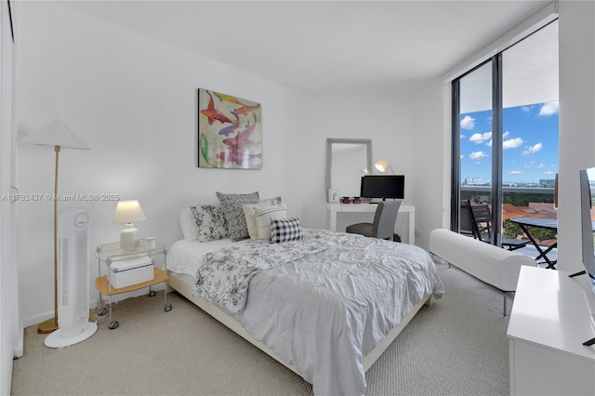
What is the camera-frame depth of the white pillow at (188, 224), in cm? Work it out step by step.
Edges: (183, 208), (192, 240)
True size across the line of sight ≈ 36.9 cm
Apparent size = √((192 − 183)² + (240 − 208)²) = 33 px
Focal length ≈ 270 px
Depth = focal length × true size ÷ apparent size = 270 × 36.9 ÷ 33 = 301.9 cm
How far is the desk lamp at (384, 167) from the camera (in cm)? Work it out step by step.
Edges: (374, 167), (393, 170)
True size across the line of sight ≈ 32.0 cm
Apparent size = √((393 − 374)² + (170 − 167)²) = 19 px
Depth = focal length × true size ÷ apparent size = 270 × 32.0 ÷ 19 = 454.7 cm
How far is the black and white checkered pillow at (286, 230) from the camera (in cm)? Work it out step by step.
Edges: (270, 230), (301, 230)
True size across the line of sight ≈ 30.8 cm
Apparent size = 301 − 270 = 31 px
Depth = focal length × true size ÷ apparent size = 270 × 30.8 ÷ 31 = 268.3 cm
